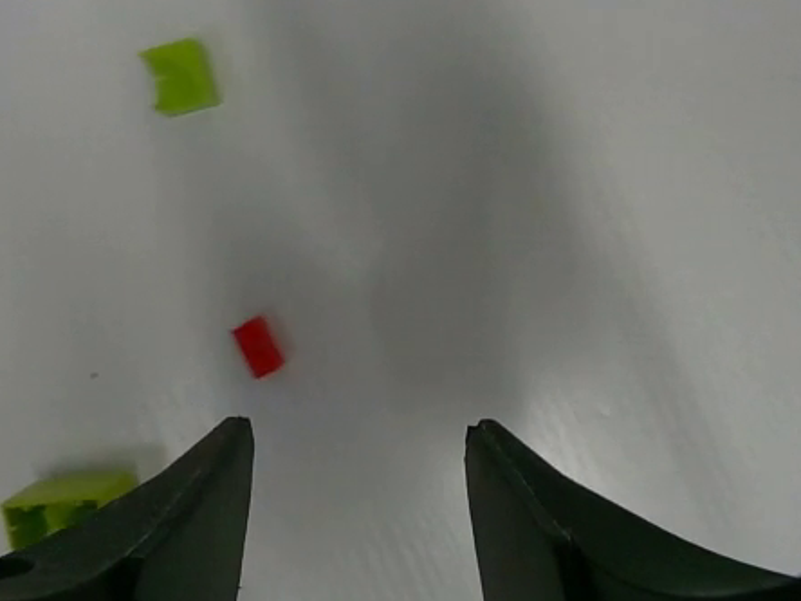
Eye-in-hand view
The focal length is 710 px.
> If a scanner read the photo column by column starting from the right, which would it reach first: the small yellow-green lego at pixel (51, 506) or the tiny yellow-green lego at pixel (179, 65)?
The tiny yellow-green lego
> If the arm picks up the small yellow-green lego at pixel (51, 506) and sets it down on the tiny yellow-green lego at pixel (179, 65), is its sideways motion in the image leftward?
No
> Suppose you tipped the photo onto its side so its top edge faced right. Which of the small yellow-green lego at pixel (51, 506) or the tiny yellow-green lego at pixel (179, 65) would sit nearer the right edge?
The tiny yellow-green lego
